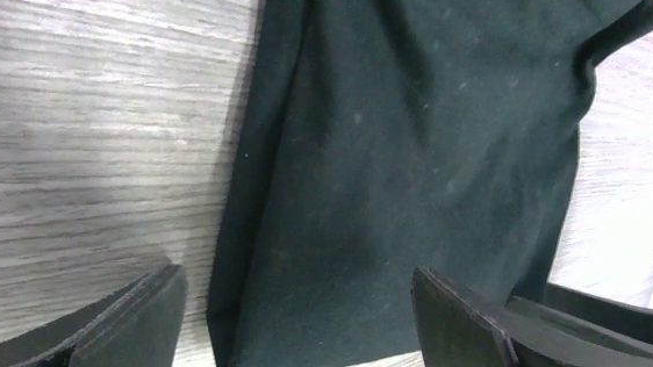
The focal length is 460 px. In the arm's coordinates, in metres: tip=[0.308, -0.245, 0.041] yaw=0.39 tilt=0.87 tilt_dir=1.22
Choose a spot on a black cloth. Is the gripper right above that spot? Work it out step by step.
Black cloth: at (423, 84)
Where the gripper would land: (274, 265)
Gap right in the picture ≈ 0.066 m
Gap up in the picture ≈ 0.060 m
Picture right, in the arm's axes = (cos(yaw), sin(yaw)) = (cos(0.39), sin(0.39)) = (0.925, 0.380)
Picture up, in the arm's axes = (-sin(yaw), cos(yaw)) = (-0.380, 0.925)
Move = gap right × picture right + gap up × picture up = 0.066 × (0.925, 0.380) + 0.060 × (-0.380, 0.925) = (0.038, 0.081) m
New position = tip + move = (0.308, -0.245) + (0.038, 0.081) = (0.346, -0.164) m
Length of the move = √(0.038² + 0.081²) = 0.089 m
Lined up (within 0.02 m)? 0.089 ≥ 0.02, so no
